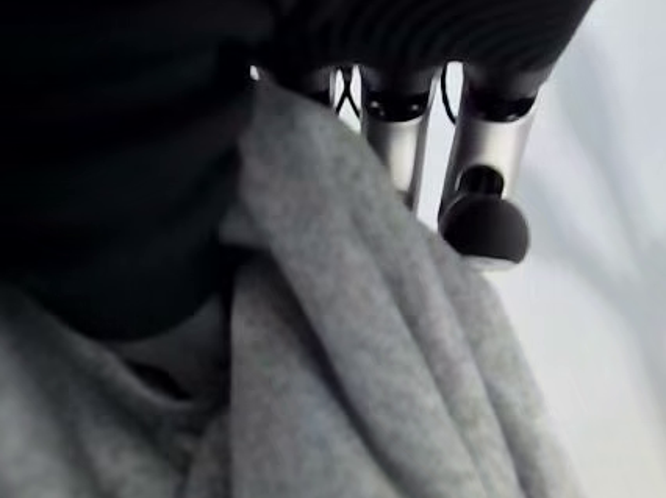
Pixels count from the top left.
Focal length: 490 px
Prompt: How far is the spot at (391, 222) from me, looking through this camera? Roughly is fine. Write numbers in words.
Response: Seventy-three millimetres.

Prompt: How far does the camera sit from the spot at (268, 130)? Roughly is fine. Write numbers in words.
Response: Seventy-five millimetres.

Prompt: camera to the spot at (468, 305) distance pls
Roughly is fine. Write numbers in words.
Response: Seventy-six millimetres.

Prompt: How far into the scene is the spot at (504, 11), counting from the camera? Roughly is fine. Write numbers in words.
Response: Seventy-seven millimetres.

